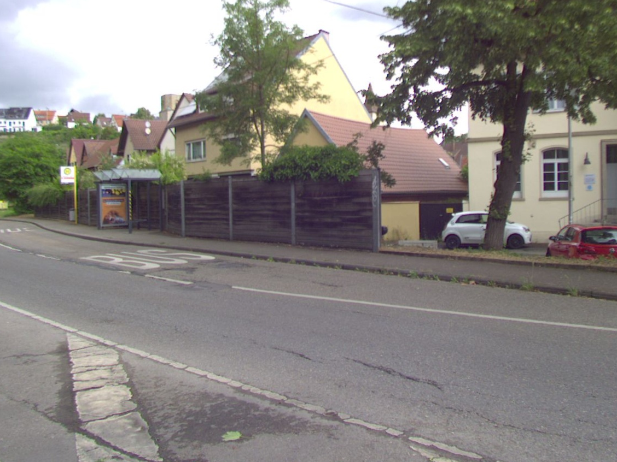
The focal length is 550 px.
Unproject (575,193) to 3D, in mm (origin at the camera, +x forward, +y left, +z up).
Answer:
(23569, -11469, 1574)

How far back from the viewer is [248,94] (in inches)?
694

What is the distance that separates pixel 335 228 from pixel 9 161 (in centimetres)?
4264

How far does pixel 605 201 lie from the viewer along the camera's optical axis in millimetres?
23105

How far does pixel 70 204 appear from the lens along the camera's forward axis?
35562 millimetres

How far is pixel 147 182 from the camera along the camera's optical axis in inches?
973

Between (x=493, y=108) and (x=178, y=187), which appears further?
(x=178, y=187)

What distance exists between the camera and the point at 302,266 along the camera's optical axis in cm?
1216

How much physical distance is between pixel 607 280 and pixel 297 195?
28.4 feet

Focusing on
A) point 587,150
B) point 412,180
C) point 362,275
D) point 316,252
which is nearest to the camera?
point 362,275

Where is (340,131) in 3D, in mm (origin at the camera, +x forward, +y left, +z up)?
(30185, -1779, 5398)

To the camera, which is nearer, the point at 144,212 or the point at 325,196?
the point at 325,196

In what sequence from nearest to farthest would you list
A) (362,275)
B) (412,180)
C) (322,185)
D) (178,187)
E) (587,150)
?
(362,275), (322,185), (178,187), (587,150), (412,180)

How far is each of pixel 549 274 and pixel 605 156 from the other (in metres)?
16.2

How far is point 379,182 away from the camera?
13679 millimetres

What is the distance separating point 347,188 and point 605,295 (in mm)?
7320

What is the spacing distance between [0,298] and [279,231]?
8669 millimetres

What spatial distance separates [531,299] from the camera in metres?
8.13

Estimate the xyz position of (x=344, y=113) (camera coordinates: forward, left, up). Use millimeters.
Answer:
(39331, -2591, 8298)

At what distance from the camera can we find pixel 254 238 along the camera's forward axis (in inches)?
675

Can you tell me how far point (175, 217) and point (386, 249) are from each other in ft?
34.5

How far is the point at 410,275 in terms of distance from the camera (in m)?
10.5

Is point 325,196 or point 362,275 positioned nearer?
point 362,275
